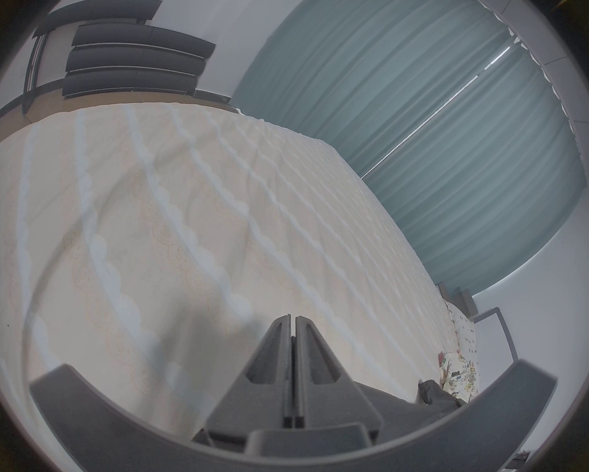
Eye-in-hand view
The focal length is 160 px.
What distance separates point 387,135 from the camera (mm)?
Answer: ~1085mm
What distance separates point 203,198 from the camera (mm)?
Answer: ~177mm
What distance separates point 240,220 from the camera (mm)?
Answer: ~194mm
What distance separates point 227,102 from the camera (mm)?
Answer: ~1508mm
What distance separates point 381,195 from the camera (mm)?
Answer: ~1290mm
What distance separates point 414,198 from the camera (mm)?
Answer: ~1166mm
